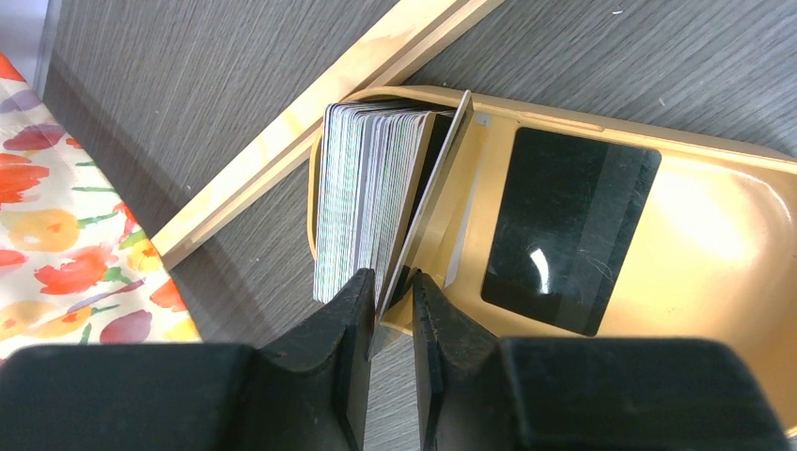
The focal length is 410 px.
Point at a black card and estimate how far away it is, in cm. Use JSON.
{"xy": [564, 225], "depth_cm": 17.0}
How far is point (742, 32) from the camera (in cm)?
13.1
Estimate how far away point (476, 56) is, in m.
0.171
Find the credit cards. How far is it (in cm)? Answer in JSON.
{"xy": [362, 188], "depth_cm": 15.0}
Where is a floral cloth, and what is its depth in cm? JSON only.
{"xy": [56, 235], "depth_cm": 23.5}
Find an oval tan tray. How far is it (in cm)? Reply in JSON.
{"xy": [714, 207], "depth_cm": 14.6}
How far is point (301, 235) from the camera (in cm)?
25.1
